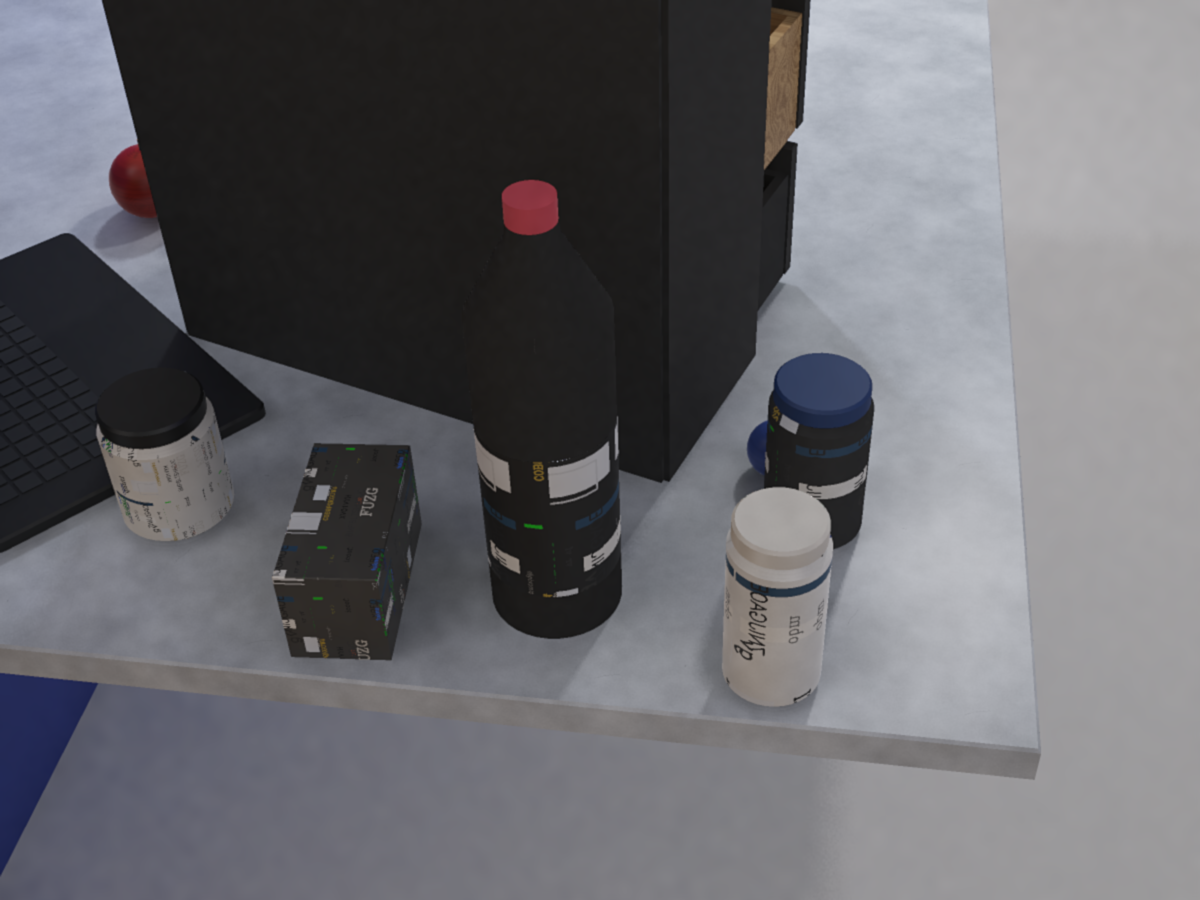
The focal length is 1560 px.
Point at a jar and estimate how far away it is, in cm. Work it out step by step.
Position in the image: (822, 436)
Edges: (766, 443), (868, 455)
Size in the image = √((868 − 766)² + (455 − 443)²) = 103 px
Physical size ≈ 6.6 cm
Distance from the camera = focal length × physical size / size in the image = 1560 × 6.6 / 103 = 100.0 cm
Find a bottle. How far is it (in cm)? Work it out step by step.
Position in the image: (545, 424)
Edges: (472, 412), (616, 406)
Size in the image = √((616 − 472)² + (412 − 406)²) = 144 px
Physical size ≈ 8.5 cm
Distance from the camera = focal length × physical size / size in the image = 1560 × 8.5 / 144 = 92.1 cm
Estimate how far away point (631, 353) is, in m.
1.065
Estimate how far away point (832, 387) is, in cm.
100.6
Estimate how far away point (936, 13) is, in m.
1.674
